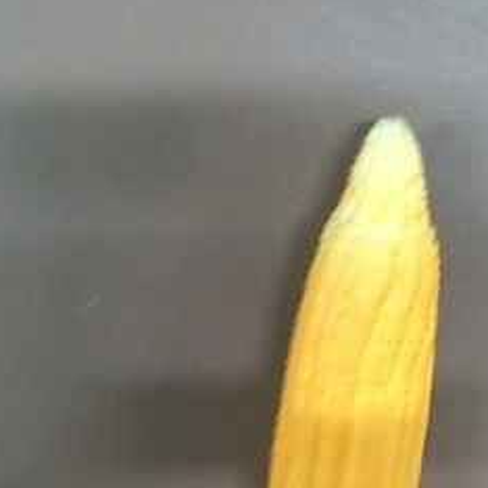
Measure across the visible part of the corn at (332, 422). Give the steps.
Physical size ≈ 4.4 cm
Edges: (279, 415), (423, 435)
Apparent size = √((423 - 279)² + (435 - 415)²) = 145 px
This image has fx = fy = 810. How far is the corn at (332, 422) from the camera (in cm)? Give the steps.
Depth = focal length × physical size / apparent size = 810 × 4.4 / 145 = 24.6 cm
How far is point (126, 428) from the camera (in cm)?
29.0
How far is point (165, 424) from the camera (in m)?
0.289
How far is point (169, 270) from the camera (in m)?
0.272
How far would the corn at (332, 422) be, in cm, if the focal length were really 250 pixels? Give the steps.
Depth = focal length × physical size / apparent size = 250 × 4.4 / 145 = 7.6 cm
